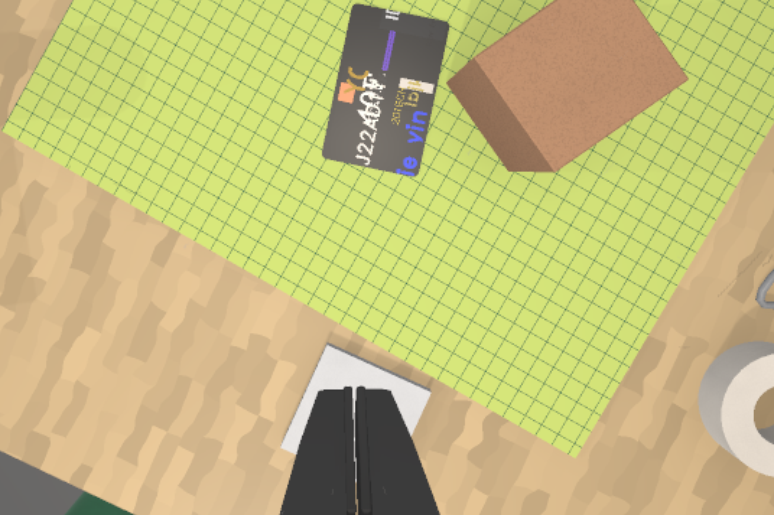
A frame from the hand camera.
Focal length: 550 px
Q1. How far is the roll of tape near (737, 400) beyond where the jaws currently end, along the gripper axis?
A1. 8.0 centimeters

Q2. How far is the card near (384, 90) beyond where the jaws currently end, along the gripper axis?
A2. 19.7 centimeters

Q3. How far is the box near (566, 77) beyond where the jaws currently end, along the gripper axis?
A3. 13.6 centimeters

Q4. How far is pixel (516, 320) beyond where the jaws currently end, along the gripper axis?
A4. 11.9 centimeters

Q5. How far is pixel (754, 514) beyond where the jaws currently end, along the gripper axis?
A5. 5.1 centimeters

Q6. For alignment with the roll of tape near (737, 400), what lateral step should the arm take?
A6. Right by 20.1 centimeters

